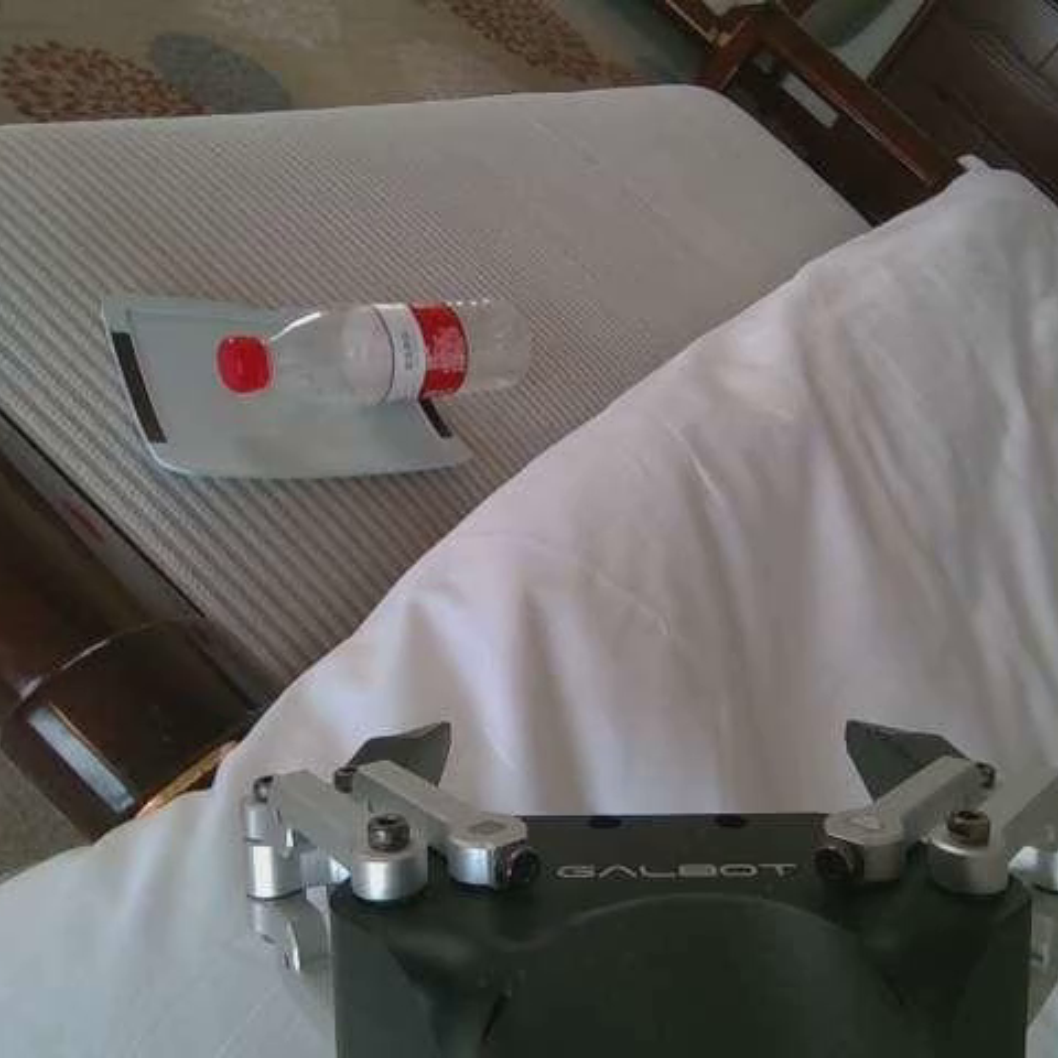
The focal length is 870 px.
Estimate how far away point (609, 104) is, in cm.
117.5
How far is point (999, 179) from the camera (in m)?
1.368
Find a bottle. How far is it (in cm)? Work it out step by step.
Pixel: (351, 353)
Edges: (219, 361), (529, 349)
Span in pixels = √((529 - 219)² + (361 - 349)²) = 310 px
Actual span ≈ 20.9 cm
Distance = focal length · actual span / span in pixels = 870 · 20.9 / 310 = 58.7 cm
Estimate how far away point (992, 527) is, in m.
0.548
